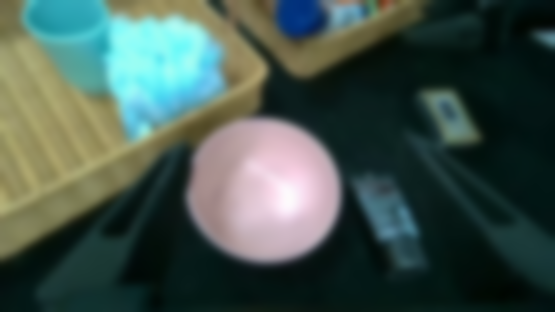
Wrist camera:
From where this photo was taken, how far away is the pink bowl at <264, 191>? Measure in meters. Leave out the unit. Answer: 0.331
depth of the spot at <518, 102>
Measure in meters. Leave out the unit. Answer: 0.489
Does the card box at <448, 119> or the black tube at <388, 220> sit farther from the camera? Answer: card box
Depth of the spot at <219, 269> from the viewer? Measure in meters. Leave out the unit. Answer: 0.291
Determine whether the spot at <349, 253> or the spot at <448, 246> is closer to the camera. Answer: spot at <448, 246>
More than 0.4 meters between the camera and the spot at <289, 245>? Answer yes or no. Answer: No
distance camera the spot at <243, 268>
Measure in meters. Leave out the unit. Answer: 0.296
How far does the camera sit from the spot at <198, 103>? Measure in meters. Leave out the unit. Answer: 0.308
